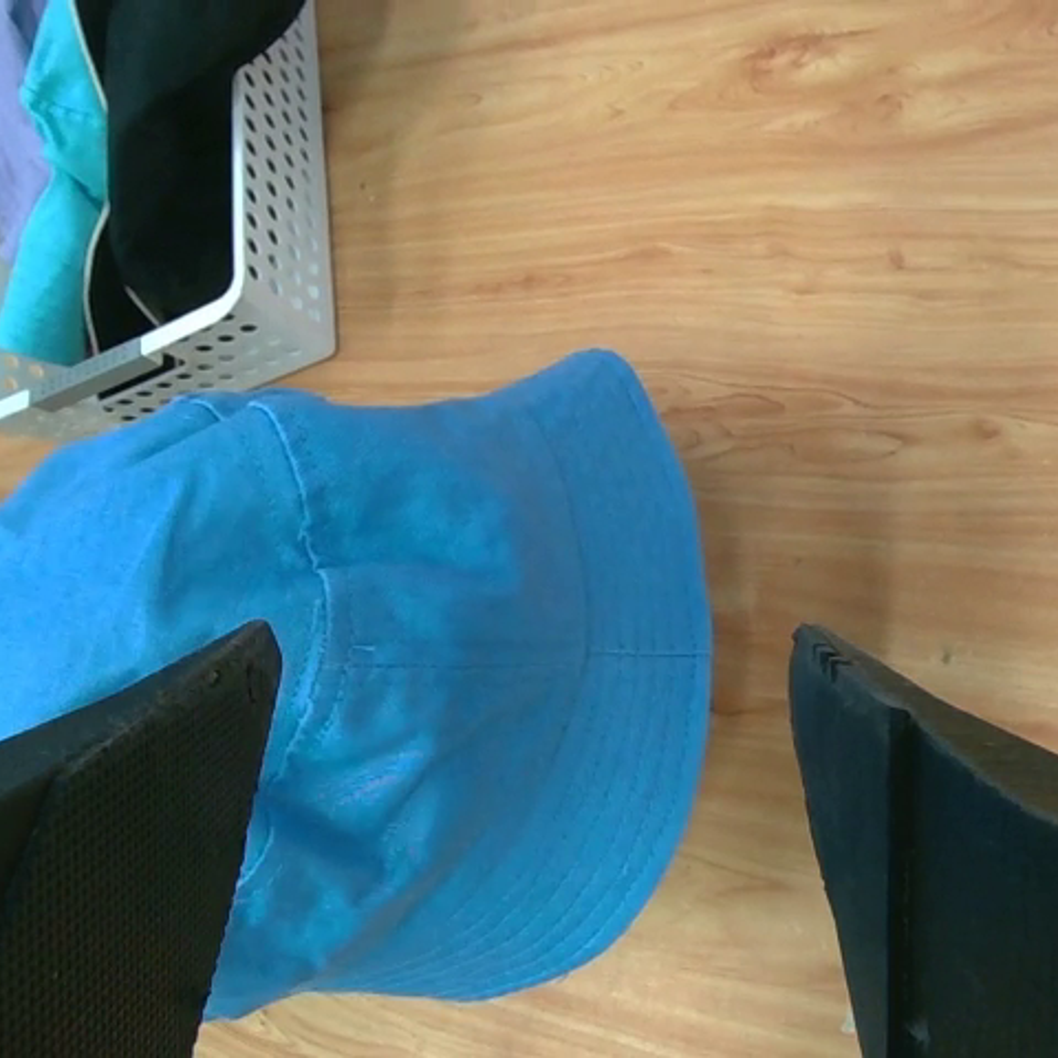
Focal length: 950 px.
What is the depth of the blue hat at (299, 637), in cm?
22.5
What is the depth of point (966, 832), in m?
0.084
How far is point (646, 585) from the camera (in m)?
0.270
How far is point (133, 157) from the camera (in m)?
0.439
